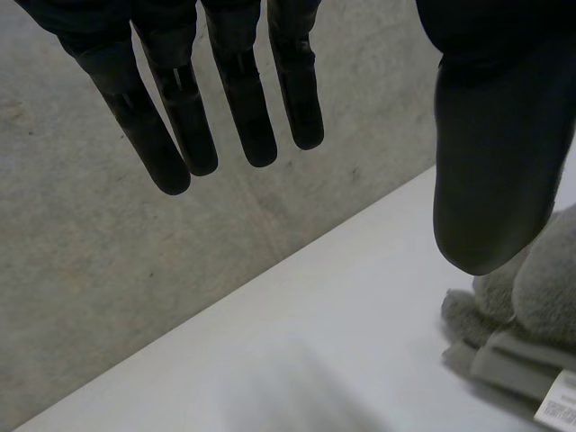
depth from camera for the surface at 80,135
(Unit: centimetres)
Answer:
It's about 53.3cm away.
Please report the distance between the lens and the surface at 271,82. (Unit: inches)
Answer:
Estimated at 24.7in.
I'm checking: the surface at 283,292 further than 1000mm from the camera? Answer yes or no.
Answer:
no
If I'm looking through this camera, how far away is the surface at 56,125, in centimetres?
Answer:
Approximately 52.1cm.
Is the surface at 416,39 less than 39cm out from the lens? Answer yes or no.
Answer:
no
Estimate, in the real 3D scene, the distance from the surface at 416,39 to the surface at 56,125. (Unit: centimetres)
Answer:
69.4cm or so.
